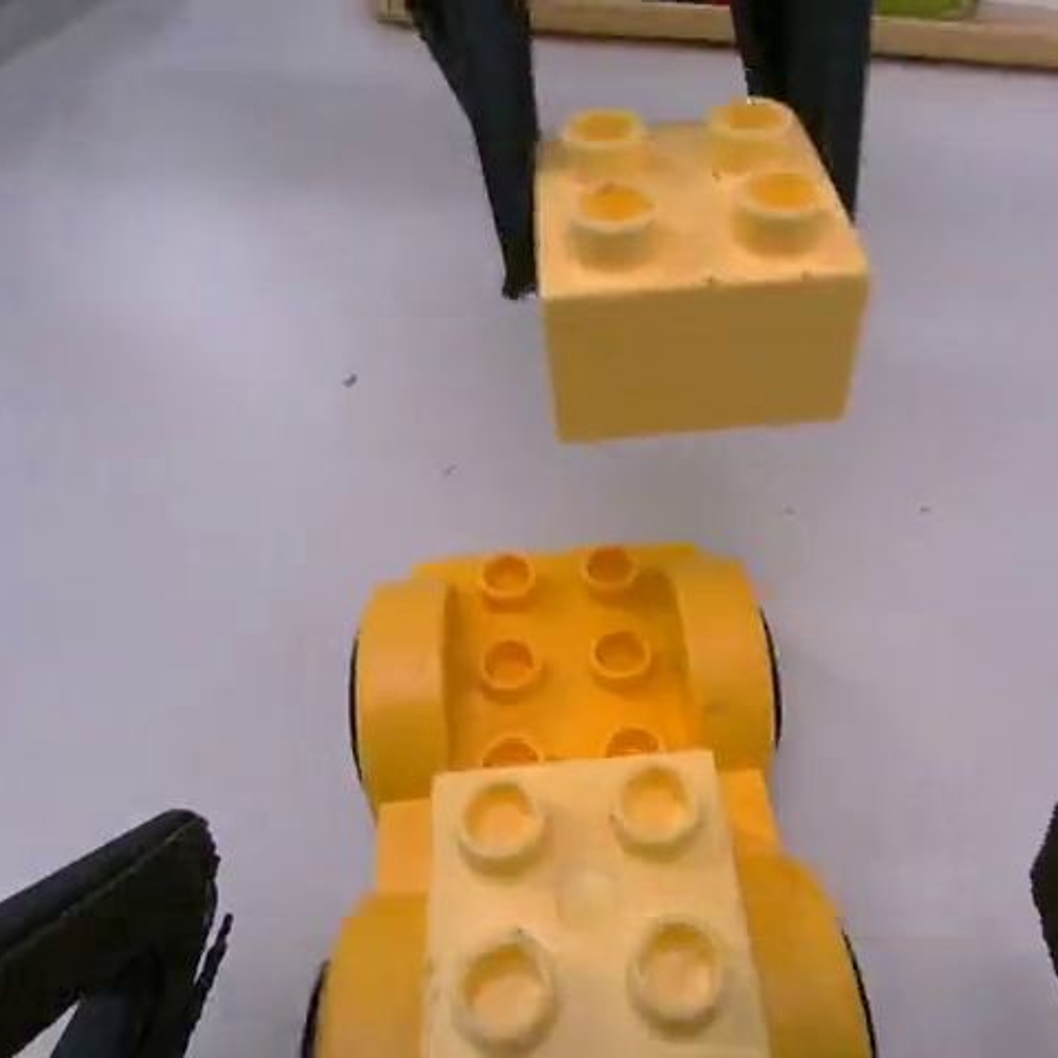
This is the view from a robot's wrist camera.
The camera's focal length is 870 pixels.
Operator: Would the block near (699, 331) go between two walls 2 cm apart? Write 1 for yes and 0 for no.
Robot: 0
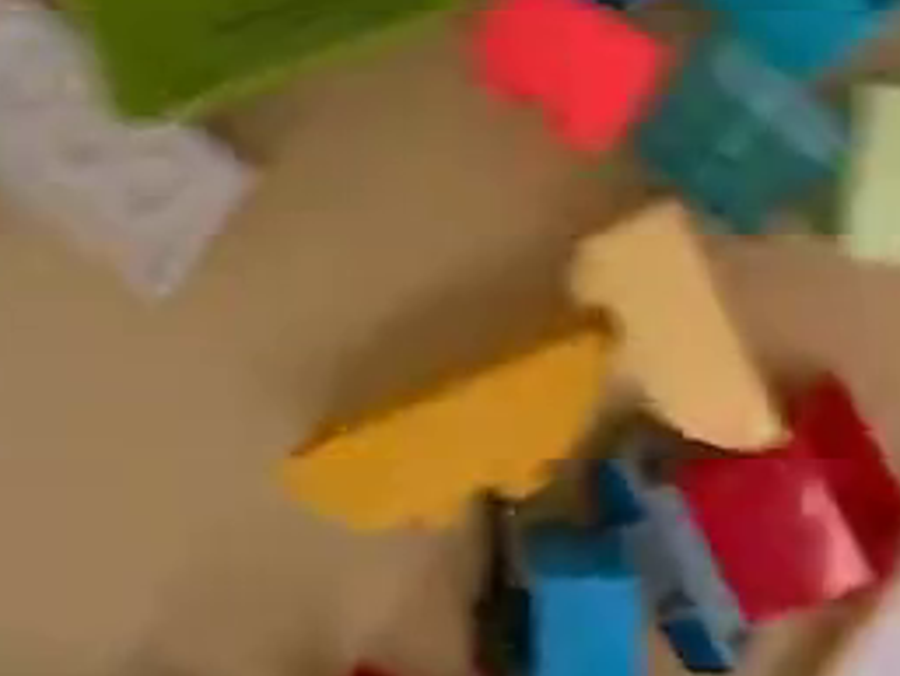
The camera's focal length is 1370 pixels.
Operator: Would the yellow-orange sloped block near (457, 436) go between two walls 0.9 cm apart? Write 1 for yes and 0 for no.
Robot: 0
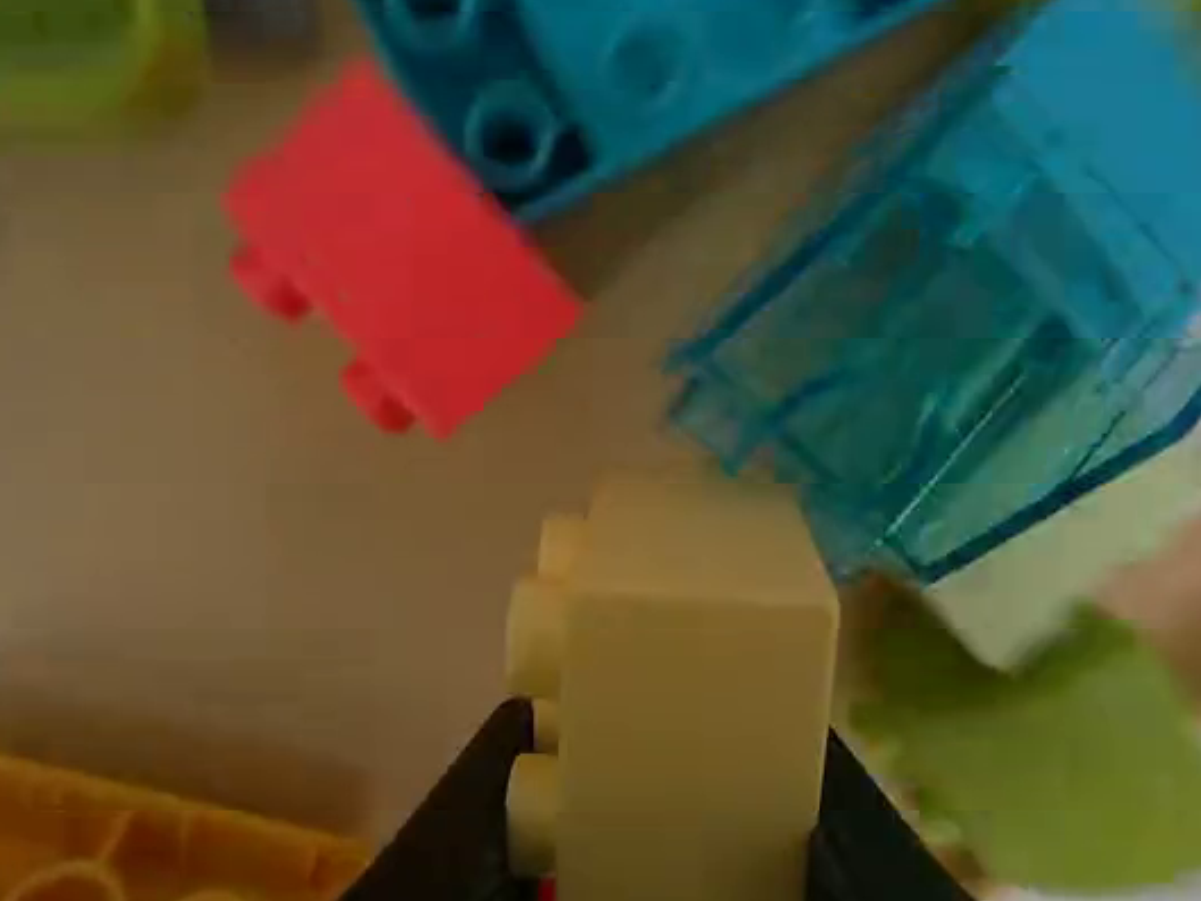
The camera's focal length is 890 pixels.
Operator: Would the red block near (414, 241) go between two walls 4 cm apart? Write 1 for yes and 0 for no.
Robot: 1
